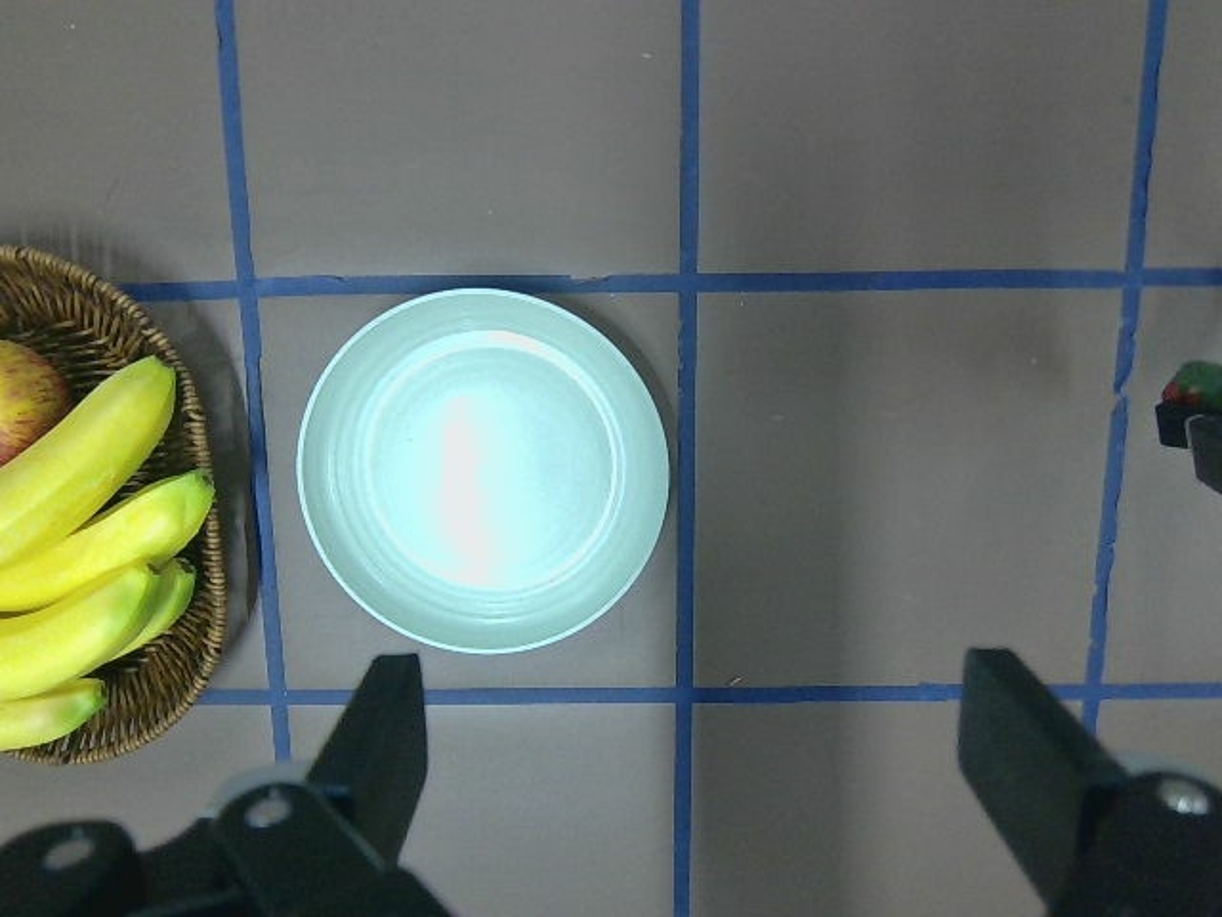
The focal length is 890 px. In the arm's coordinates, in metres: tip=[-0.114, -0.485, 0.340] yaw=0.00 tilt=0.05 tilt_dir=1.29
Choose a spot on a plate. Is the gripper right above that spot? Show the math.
Plate: pixel (485, 459)
Going straight down, the gripper lands at: (653, 434)
Offset right in the picture: about -0.092 m
Offset up in the picture: about -0.014 m
Picture right, in the arm's axes = (cos(yaw), sin(yaw)) = (cos(0.00), sin(0.00)) = (1.000, 0.000)
Picture up, in the arm's axes = (-sin(yaw), cos(yaw)) = (0.000, 1.000)
Move = offset right * picture right + offset up * picture up = -0.092 * (1.000, 0.000) + (-0.014) * (0.000, 1.000) = (-0.092, -0.014) m
New position = tip + move = (-0.114, -0.485) + (-0.092, -0.014) = (-0.206, -0.499) m
Distance to move = sqrt((-0.092)^2 + (-0.014)^2) = 0.093 m
Lined up (within 0.02 m)? 0.093 >= 0.02, so no
